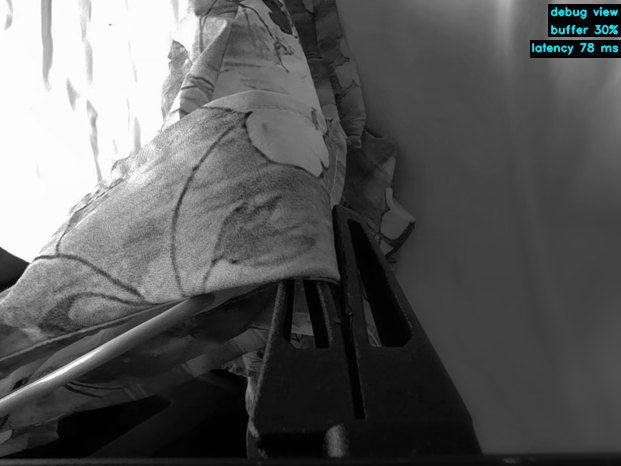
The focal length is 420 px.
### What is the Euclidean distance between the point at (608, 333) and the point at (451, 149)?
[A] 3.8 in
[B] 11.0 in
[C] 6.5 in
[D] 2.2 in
[C]

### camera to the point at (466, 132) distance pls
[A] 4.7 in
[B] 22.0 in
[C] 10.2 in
[C]

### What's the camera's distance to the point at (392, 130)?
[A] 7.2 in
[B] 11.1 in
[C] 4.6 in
[B]

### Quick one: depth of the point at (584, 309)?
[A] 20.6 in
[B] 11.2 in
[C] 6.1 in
[B]

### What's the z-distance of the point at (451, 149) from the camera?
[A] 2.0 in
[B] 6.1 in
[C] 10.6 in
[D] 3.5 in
[C]

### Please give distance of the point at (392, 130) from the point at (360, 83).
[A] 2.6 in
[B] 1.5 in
[B]

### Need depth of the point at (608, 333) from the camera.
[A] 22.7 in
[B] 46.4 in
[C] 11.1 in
[C]

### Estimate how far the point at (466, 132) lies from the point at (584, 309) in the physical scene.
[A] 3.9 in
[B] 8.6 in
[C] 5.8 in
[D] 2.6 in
[C]

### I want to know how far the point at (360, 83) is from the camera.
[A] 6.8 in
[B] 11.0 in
[B]

